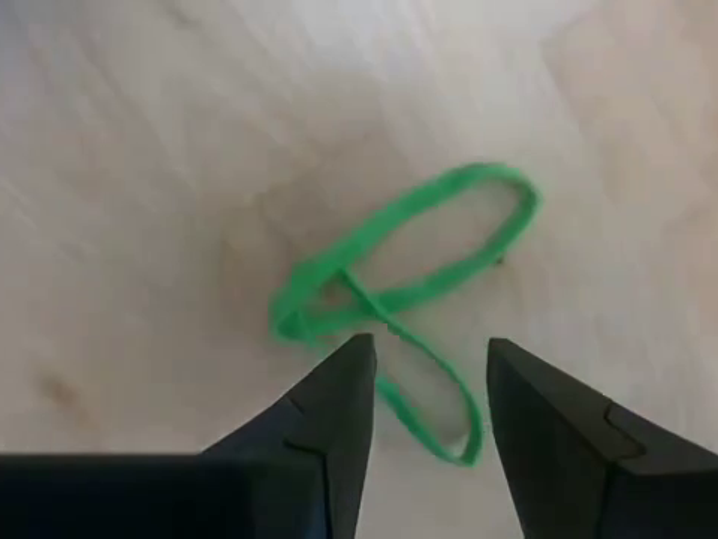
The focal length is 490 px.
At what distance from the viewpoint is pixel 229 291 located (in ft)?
0.453

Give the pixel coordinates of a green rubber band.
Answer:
(395, 285)

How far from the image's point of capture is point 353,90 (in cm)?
12.4

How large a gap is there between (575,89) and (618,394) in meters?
0.092

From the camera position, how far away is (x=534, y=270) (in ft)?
0.444

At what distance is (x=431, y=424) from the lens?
14.7 cm

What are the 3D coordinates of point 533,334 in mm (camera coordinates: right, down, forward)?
(51, 19, 140)

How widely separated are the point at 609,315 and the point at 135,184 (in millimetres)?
137

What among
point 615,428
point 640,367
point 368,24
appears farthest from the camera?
point 640,367

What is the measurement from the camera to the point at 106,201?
13.2cm

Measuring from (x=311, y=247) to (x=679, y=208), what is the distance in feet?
0.339

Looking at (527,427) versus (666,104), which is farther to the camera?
(666,104)

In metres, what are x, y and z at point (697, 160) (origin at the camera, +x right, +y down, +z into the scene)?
(0.093, -0.030, 0.127)

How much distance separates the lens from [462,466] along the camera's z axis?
5.94 inches

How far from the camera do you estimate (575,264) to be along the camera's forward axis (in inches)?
5.31

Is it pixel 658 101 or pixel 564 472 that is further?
pixel 658 101

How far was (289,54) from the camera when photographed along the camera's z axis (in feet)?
0.401
